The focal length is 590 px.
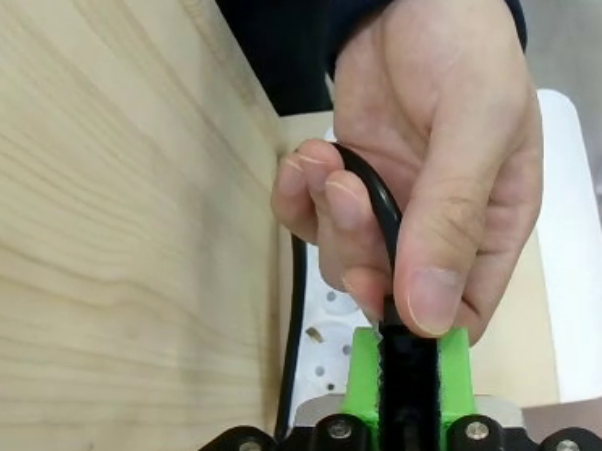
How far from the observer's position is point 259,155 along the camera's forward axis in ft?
1.109

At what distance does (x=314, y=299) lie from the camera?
1.037 ft

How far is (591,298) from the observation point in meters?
0.314

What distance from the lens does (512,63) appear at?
15.5cm

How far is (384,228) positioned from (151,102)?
95 mm

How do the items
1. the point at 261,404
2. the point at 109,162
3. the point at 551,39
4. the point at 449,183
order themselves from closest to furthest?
the point at 449,183 < the point at 109,162 < the point at 261,404 < the point at 551,39

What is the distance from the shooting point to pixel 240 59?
0.978 feet

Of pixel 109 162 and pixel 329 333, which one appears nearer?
pixel 109 162

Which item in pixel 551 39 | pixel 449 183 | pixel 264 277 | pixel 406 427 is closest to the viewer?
pixel 406 427

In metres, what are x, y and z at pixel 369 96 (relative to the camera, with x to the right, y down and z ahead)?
(0.022, -0.043, 0.191)

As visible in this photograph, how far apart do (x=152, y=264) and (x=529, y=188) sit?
0.412ft

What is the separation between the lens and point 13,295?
0.404ft

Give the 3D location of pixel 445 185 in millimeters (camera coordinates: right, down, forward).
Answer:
(36, -10, 143)

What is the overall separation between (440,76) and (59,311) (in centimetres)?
12.1

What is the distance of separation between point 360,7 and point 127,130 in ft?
0.282

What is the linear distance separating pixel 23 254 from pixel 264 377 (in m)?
0.205

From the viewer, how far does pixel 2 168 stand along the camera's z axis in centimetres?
12.1

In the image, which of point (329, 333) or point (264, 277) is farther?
point (264, 277)

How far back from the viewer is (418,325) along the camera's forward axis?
13.4 cm

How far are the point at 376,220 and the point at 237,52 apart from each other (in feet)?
0.546

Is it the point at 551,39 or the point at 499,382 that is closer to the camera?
the point at 499,382

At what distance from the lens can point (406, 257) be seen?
138 mm

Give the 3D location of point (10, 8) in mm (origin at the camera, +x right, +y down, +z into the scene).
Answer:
(-70, -49, 120)
